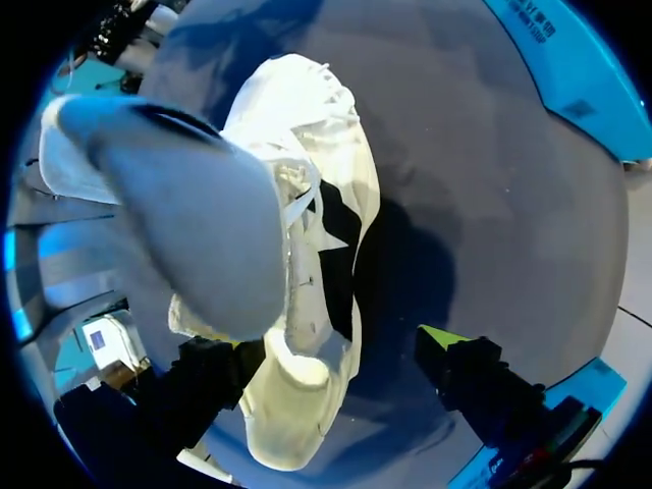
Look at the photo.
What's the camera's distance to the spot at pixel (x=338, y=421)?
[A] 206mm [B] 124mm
A
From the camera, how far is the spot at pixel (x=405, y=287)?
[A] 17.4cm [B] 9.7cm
A
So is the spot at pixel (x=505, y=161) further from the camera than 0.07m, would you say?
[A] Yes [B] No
A
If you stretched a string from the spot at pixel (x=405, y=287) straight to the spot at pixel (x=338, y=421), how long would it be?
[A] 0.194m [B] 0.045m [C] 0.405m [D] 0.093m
A
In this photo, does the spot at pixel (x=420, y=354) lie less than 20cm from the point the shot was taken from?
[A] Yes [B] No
A
